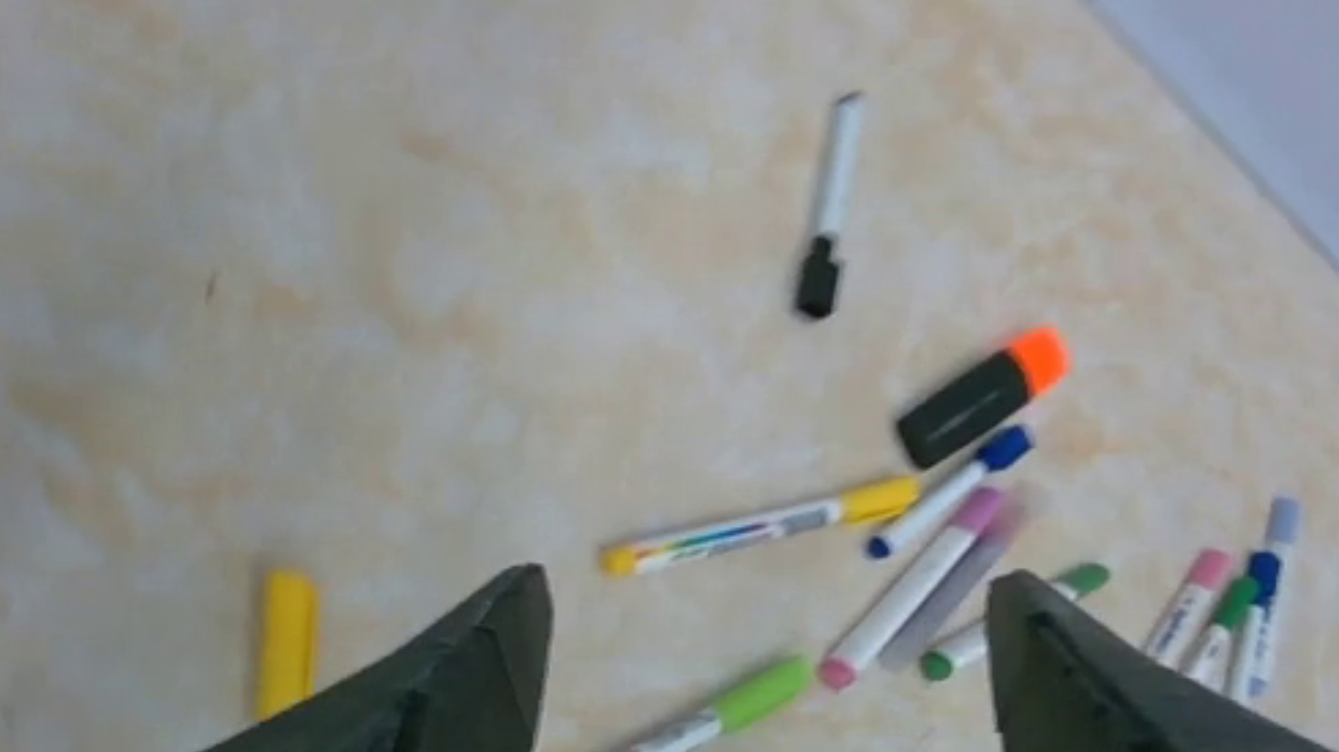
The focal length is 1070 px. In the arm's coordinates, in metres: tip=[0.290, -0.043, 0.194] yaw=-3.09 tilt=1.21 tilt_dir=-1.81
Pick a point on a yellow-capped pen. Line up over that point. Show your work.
Yellow-capped pen: pixel (752, 529)
Spot straight below the gripper: (369, 660)
Offset right in the picture ≈ 0.128 m
Offset up in the picture ≈ 0.049 m
Picture right, in the arm's axes = (cos(yaw), sin(yaw)) = (cos(-3.09), sin(-3.09)) = (-0.999, -0.052)
Picture up, in the arm's axes = (-sin(yaw), cos(yaw)) = (0.052, -0.999)
Move = offset right × picture right + offset up × picture up = 0.128 × (-0.999, -0.052) + 0.049 × (0.052, -0.999) = (-0.125, -0.056) m
Goal = tip + move = (0.290, -0.043) + (-0.125, -0.056) = (0.165, -0.099) m
Length of the move = √((-0.125)² + (-0.056)²) = 0.137 m
Lined up before moving (within 0.02 m)? 0.137 ≥ 0.02, so no
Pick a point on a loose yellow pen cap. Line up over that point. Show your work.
Loose yellow pen cap: pixel (285, 638)
Spot straight below the gripper: (369, 660)
Offset right in the picture ≈ -0.025 m
Offset up in the picture ≈ 0.004 m
Picture right, in the arm's axes = (cos(yaw), sin(yaw)) = (cos(-3.09), sin(-3.09)) = (-0.999, -0.052)
Picture up, in the arm's axes = (-sin(yaw), cos(yaw)) = (0.052, -0.999)
Move = offset right × picture right + offset up × picture up = -0.025 × (-0.999, -0.052) + 0.004 × (0.052, -0.999) = (0.025, -0.003) m
Goal = tip + move = (0.290, -0.043) + (0.025, -0.003) = (0.315, -0.046) m
Length of the move = √(0.025² + (-0.003)²) = 0.025 m
Lined up before moving (within 0.02 m)? 0.025 ≥ 0.02, so no
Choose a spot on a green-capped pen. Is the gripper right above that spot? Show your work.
Green-capped pen: pixel (670, 739)
Spot straight below the gripper: (369, 660)
Offset right in the picture ≈ 0.096 m
Offset up in the picture ≈ -0.023 m
Picture right, in the arm's axes = (cos(yaw), sin(yaw)) = (cos(-3.09), sin(-3.09)) = (-0.999, -0.052)
Picture up, in the arm's axes = (-sin(yaw), cos(yaw)) = (0.052, -0.999)
Move = offset right × picture right + offset up × picture up = 0.096 × (-0.999, -0.052) + (-0.023) × (0.052, -0.999) = (-0.097, 0.018) m
Goal = tip + move = (0.290, -0.043) + (-0.097, 0.018) = (0.193, -0.025) m
Length of the move = √((-0.097)² + 0.018²) = 0.099 m
Lined up (within 0.02 m)? 0.099 ≥ 0.02, so no
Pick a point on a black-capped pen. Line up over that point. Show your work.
Black-capped pen: pixel (826, 214)
Spot straight below the gripper: (369, 660)
Offset right in the picture ≈ 0.165 m
Offset up in the picture ≈ 0.182 m
Picture right, in the arm's axes = (cos(yaw), sin(yaw)) = (cos(-3.09), sin(-3.09)) = (-0.999, -0.052)
Picture up, in the arm's axes = (-sin(yaw), cos(yaw)) = (0.052, -0.999)
Move = offset right × picture right + offset up × picture up = 0.165 × (-0.999, -0.052) + 0.182 × (0.052, -0.999) = (-0.155, -0.190) m
Goal = tip + move = (0.290, -0.043) + (-0.155, -0.190) = (0.135, -0.233) m
Length of the move = √((-0.155)² + (-0.190)²) = 0.245 m
Lined up before moving (within 0.02 m)? 0.245 ≥ 0.02, so no
